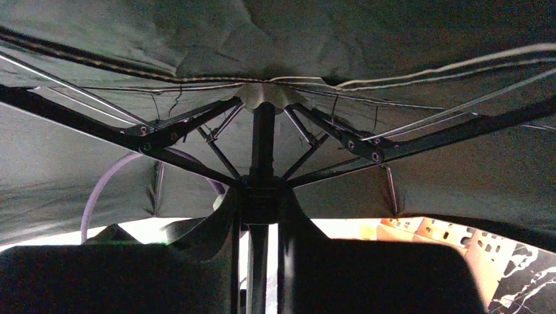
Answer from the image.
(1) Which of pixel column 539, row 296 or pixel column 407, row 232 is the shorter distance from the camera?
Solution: pixel column 539, row 296
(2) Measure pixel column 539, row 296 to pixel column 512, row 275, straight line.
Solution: 0.036m
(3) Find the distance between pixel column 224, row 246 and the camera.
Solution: 0.072m
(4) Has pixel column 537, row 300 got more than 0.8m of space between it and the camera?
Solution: no
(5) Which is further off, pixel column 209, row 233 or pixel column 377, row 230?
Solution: pixel column 377, row 230
